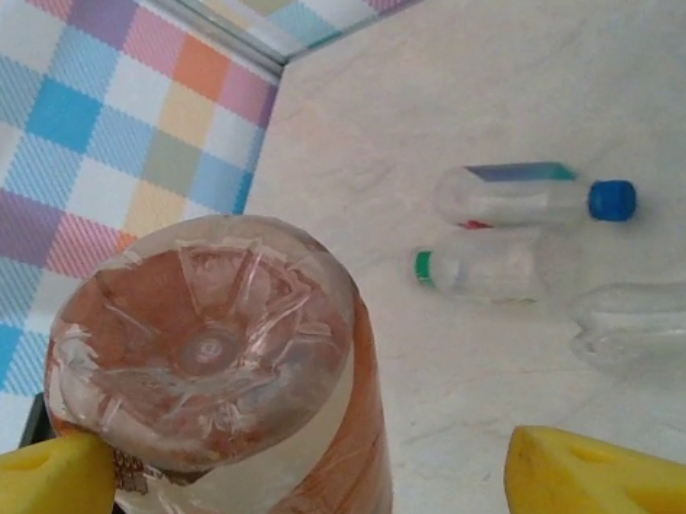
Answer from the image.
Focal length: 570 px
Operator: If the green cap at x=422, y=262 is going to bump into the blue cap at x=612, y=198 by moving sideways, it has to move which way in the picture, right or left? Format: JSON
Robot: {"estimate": "right"}
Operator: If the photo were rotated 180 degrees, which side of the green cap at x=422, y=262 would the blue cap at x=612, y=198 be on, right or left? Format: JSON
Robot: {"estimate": "left"}
